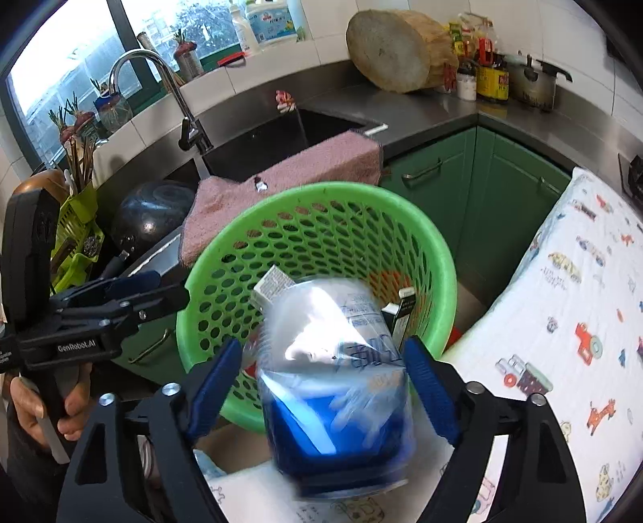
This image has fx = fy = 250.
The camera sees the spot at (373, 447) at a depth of 0.086 metres.
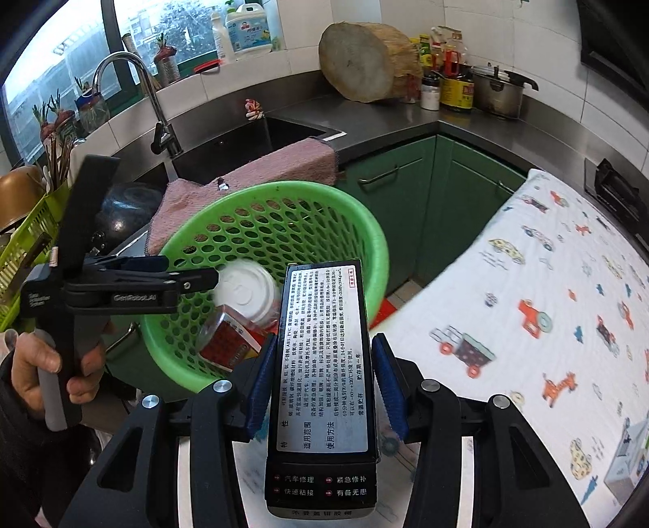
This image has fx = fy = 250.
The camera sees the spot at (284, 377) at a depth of 0.103 metres.
